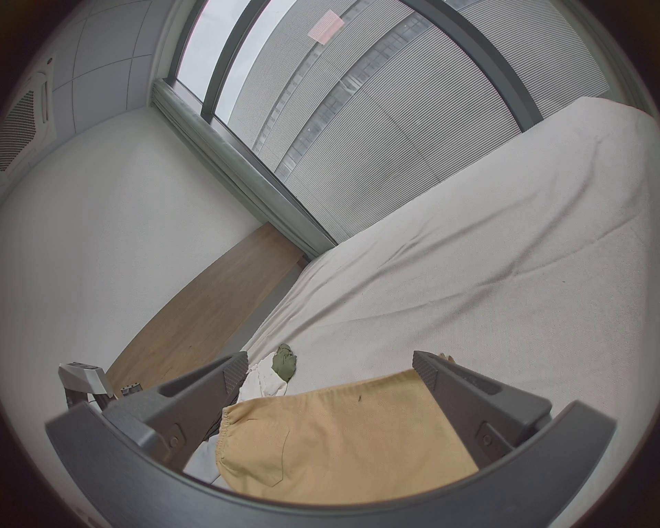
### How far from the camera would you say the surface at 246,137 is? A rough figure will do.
The surface at 246,137 is at a depth of 43 inches.

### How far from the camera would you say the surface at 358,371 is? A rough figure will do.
The surface at 358,371 is at a depth of 11 inches.

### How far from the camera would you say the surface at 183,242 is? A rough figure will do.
The surface at 183,242 is at a depth of 38 inches.

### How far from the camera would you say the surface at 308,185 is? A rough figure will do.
The surface at 308,185 is at a depth of 45 inches.

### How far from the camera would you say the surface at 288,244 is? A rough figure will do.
The surface at 288,244 is at a depth of 54 inches.

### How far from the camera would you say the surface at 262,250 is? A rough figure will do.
The surface at 262,250 is at a depth of 48 inches.

